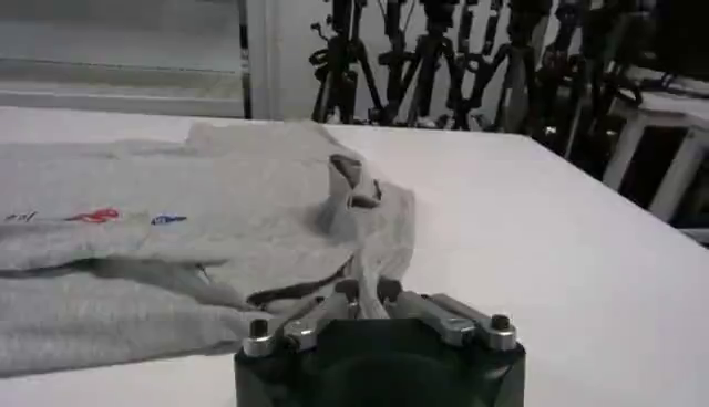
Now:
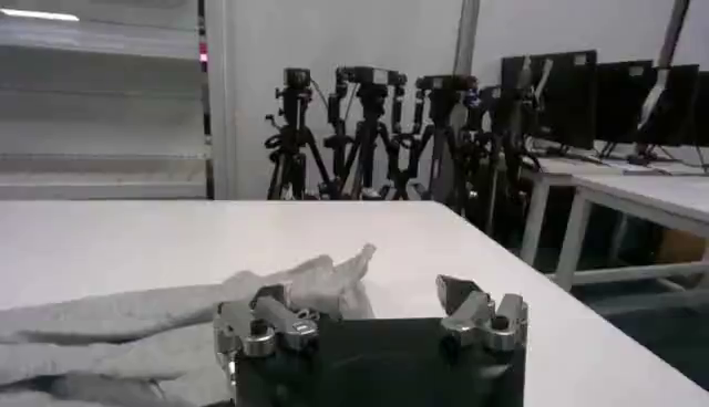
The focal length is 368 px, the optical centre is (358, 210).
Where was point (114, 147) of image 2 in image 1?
[146, 57]
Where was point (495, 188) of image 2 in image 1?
[576, 125]
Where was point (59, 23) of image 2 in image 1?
out of view
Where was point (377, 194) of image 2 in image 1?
[434, 124]
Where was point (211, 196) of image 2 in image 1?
[248, 116]
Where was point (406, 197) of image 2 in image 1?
[467, 129]
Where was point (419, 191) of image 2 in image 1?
[481, 124]
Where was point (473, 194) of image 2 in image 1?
[551, 129]
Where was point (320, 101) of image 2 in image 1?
[377, 7]
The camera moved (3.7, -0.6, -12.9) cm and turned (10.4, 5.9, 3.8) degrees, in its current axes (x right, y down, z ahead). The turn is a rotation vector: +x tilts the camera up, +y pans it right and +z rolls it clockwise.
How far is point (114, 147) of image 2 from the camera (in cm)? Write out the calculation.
In image 1: (146, 57)
Lens distortion: small
With the camera's turn undone = (146, 57) rotated by (-10.4, -5.9, -3.8) degrees = (98, 139)
Shift in x = 98 - 114 = -16 px
Pixels from centre = 98 - 358 = -260 px
Depth = (focal length * move right - pixels from centre * move ahead) / shift = (368 * 3.7 - (-260) * (-12.9)) / (-16) = (1361.6 - 3354) / (-16) = -1992.4 / (-16) = 124.5 cm
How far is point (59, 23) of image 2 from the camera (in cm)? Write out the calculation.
In image 1: out of view, so can't triangulate
Depth by eye ~ 114.9 cm
